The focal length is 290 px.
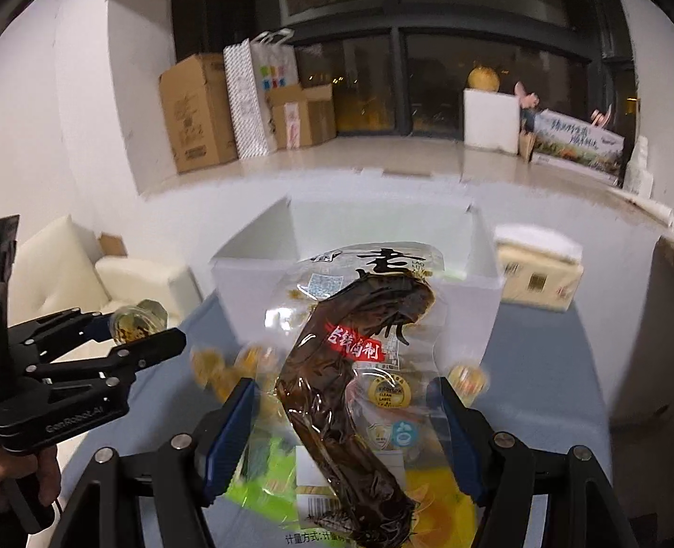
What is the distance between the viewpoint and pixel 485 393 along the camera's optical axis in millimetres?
248

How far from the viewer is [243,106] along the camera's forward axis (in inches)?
30.00

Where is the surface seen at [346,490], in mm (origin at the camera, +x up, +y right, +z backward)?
(-67, 3, -73)

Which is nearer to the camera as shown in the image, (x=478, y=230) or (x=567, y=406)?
(x=567, y=406)

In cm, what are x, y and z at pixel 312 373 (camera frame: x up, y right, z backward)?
(-3.5, -0.9, -9.8)

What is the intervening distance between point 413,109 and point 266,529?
1.12 meters

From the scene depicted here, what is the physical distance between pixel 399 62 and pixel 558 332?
3.074ft

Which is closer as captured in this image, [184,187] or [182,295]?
[184,187]

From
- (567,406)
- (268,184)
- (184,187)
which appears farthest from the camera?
(184,187)

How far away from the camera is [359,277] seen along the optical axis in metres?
0.13

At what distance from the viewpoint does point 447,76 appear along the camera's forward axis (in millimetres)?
772

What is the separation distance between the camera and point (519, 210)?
0.44 metres

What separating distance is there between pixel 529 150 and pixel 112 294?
1.58 m

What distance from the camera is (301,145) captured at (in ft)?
2.78

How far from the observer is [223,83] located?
0.72 metres

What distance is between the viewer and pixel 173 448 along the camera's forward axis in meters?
0.06

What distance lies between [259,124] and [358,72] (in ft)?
1.38
